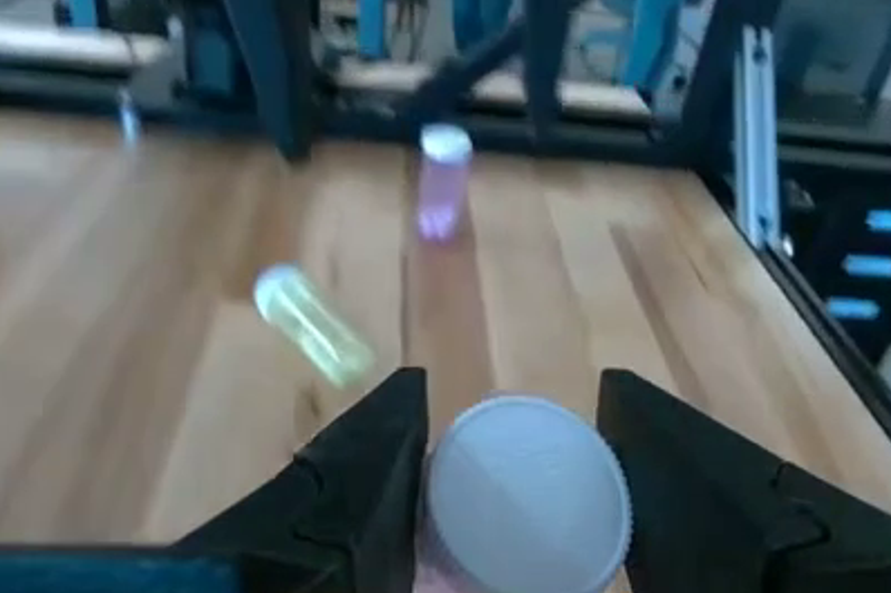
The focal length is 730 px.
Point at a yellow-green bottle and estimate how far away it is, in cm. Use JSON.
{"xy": [307, 325], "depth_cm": 33.4}
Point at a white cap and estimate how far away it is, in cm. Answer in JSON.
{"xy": [520, 497], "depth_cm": 8.7}
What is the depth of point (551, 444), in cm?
9.2
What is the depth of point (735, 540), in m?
0.066
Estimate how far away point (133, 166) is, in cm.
46.2
